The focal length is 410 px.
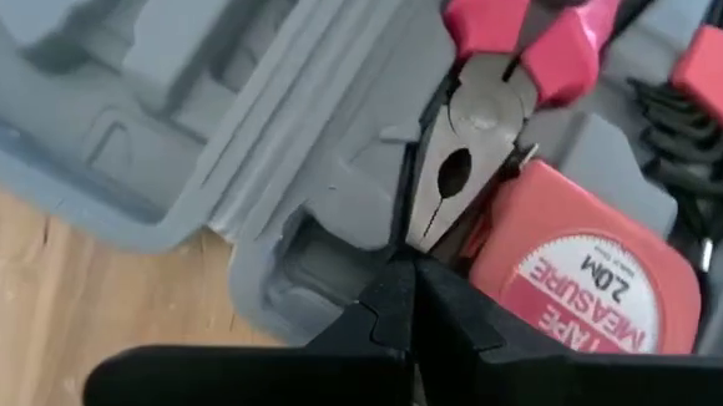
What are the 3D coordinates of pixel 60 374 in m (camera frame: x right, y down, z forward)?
(-0.079, 0.045, 0.104)

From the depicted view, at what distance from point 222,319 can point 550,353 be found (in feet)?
0.278

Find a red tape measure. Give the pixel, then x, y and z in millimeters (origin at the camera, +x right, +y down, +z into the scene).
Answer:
(584, 288), at (55, 21, 98)

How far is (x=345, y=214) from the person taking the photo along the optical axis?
0.099 meters

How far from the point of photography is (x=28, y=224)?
10.6 centimetres

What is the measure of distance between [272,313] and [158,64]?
6.5cm

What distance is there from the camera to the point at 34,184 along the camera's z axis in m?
0.091

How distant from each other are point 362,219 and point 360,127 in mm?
23

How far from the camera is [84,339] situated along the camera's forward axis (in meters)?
0.105

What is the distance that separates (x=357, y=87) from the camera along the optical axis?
4.01 inches

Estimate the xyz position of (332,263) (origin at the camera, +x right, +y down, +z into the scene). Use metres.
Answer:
(-0.008, 0.016, 0.106)

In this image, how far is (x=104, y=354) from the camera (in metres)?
0.106

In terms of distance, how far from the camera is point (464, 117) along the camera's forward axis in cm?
10.2

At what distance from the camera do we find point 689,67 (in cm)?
11.0

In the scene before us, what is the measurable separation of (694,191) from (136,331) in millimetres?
161
